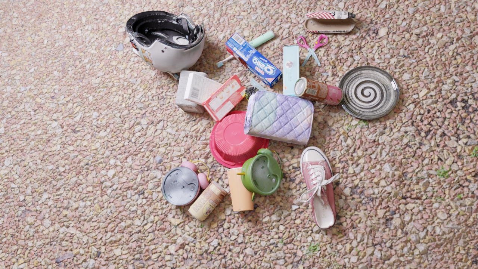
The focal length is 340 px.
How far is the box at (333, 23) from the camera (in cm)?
113.3
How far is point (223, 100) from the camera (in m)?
1.064
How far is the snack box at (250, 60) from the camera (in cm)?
111.3
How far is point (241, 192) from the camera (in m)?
0.967
